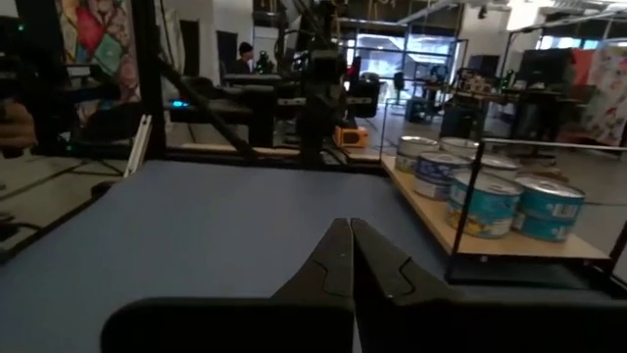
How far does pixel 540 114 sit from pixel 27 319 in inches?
193.62

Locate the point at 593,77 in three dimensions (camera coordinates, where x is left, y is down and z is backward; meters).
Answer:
(-3.918, -1.429, -4.458)

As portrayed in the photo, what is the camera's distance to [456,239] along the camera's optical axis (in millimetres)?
367

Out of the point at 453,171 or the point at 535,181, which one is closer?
the point at 535,181

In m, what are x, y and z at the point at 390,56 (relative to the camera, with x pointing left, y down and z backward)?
(-1.060, -1.750, -4.536)

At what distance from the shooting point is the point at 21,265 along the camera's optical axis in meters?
0.359

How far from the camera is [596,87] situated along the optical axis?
14.594 feet

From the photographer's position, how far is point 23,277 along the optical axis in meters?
0.339

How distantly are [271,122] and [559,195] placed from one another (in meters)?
0.990

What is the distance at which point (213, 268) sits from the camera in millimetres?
381

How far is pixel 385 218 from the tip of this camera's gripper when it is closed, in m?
0.450

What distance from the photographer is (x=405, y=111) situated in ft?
15.351

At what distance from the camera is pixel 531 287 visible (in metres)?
0.388

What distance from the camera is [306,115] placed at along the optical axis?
0.569 metres

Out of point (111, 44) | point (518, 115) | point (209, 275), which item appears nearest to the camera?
point (209, 275)

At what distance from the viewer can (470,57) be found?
15.133 feet

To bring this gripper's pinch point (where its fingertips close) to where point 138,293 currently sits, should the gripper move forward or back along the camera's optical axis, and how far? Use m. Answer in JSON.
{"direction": "forward", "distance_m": 0.220}

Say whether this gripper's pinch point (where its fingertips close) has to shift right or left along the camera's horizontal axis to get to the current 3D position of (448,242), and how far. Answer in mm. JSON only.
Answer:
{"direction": "right", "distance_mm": 152}

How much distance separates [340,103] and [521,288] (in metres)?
0.378

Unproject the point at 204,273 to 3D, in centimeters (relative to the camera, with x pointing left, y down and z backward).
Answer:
(13.1, 11.0, -37.0)

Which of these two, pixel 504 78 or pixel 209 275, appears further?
pixel 504 78

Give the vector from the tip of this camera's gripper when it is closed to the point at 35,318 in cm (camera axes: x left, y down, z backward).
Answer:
(27.0, 11.0, -18.2)

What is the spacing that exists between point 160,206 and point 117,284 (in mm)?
197

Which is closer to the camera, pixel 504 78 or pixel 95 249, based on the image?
pixel 95 249

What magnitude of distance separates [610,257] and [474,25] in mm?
5067

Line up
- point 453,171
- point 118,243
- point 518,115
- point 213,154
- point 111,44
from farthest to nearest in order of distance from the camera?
point 518,115, point 111,44, point 213,154, point 453,171, point 118,243

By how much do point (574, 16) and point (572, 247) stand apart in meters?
5.581
